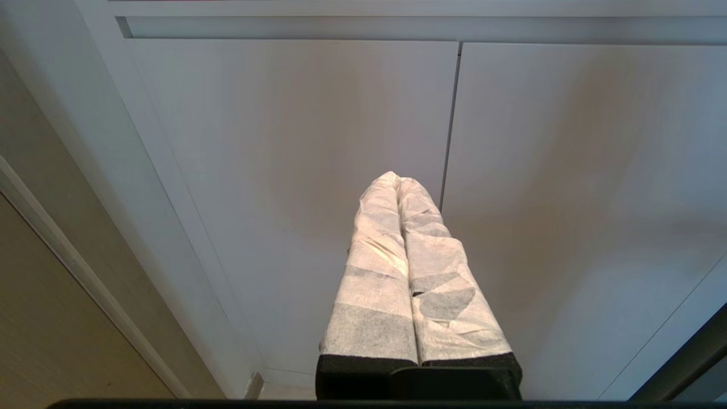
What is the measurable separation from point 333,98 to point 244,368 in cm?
83.8

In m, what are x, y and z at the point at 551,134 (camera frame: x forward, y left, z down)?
(0.479, -0.245, -0.097)

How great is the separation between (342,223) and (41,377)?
43.5cm

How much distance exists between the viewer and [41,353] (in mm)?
436

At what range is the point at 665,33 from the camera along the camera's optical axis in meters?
0.39

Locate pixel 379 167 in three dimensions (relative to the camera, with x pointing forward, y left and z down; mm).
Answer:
(539, -22, -61)

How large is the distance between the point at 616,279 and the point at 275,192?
0.61 meters

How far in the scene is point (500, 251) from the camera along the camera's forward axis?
0.63 m

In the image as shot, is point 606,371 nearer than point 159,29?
No

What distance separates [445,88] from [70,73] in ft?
1.54

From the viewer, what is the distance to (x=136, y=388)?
59.2 centimetres

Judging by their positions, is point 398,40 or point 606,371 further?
point 606,371

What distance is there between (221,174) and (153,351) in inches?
13.03

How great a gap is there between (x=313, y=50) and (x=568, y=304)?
632 mm

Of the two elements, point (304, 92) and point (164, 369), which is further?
point (164, 369)

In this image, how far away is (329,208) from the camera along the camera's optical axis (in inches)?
23.91

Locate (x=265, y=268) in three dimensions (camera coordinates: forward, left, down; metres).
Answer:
(0.733, 0.197, 0.119)

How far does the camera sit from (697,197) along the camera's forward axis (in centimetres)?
52.1

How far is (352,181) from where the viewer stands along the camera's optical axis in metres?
0.56

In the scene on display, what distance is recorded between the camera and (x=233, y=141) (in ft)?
1.77

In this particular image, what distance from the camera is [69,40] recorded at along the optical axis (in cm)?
45.3
